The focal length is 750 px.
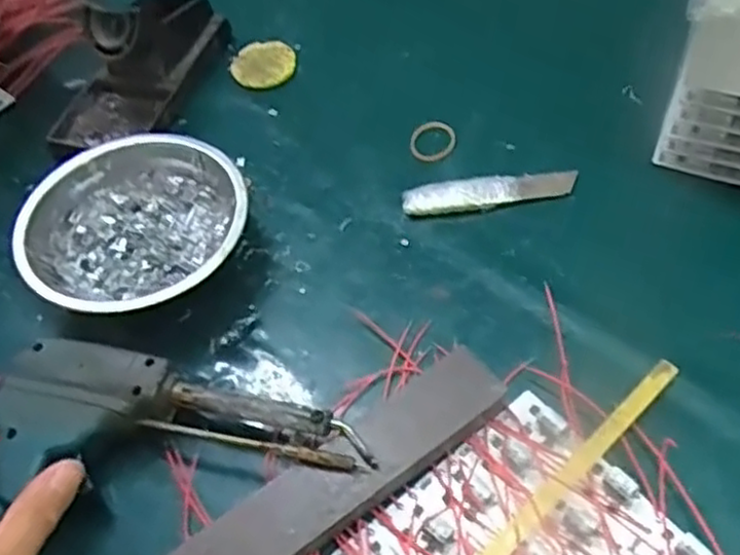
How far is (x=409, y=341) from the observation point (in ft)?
1.307

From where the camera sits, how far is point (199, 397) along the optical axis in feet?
1.206

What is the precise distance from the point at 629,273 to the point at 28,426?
1.060ft

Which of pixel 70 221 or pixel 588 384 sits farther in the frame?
pixel 70 221

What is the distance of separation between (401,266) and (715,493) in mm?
197

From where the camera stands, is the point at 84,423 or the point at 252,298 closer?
the point at 84,423

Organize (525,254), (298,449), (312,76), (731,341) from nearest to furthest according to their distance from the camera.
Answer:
(298,449), (731,341), (525,254), (312,76)

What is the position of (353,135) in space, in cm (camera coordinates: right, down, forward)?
(-1.1, -9.3, 48.9)

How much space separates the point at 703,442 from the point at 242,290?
0.253 meters

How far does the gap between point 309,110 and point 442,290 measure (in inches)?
6.74

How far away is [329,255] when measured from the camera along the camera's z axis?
1.435ft

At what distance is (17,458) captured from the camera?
1.161 ft

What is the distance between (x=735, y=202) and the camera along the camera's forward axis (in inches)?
17.07

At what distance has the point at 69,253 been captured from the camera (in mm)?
434

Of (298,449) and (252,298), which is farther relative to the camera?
(252,298)

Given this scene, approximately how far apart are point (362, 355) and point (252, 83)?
23.2cm

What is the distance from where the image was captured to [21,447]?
1.170 ft

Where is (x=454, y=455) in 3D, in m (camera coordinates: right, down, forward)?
(0.041, 0.086, 0.361)

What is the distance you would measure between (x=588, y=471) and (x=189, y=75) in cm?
36.5

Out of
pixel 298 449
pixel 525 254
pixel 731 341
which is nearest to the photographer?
pixel 298 449

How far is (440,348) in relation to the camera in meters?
0.391

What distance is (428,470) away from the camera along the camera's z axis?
1.170 ft

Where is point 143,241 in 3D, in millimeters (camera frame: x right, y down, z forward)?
(-136, -22, 447)
